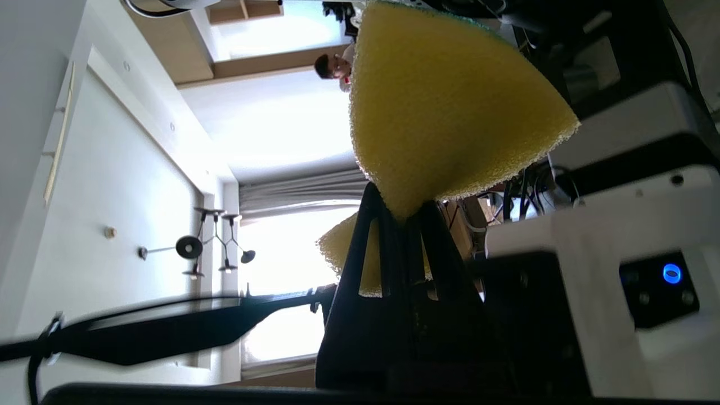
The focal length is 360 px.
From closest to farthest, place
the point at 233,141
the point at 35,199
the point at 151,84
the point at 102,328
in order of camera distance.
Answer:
1. the point at 102,328
2. the point at 35,199
3. the point at 151,84
4. the point at 233,141

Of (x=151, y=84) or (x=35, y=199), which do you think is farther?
(x=151, y=84)

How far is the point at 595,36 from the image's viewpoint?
0.402 meters

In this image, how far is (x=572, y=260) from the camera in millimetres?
212

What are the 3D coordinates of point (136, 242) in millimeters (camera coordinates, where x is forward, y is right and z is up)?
(2860, -1793, -344)

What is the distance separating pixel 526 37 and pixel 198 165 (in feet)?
13.109

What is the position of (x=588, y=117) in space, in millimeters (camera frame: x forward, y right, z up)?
(402, 255, 92)

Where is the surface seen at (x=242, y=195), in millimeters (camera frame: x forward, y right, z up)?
(4611, -1521, 56)

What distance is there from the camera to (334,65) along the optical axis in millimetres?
3360

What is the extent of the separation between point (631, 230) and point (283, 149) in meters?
4.250

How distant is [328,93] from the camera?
371.0 cm

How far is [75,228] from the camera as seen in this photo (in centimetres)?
227.0

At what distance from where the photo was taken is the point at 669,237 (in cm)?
26.7

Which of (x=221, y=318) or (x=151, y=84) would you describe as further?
(x=151, y=84)

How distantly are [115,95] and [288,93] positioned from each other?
1.491m

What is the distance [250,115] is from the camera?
381.2 centimetres

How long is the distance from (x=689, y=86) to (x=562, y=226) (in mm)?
254

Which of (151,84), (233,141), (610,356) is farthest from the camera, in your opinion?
(233,141)

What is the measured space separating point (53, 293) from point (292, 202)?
275.2 cm

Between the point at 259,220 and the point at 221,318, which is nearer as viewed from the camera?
the point at 221,318

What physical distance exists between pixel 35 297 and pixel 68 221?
0.477 metres

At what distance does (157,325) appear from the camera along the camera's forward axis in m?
0.170

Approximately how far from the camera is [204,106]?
3.645 m
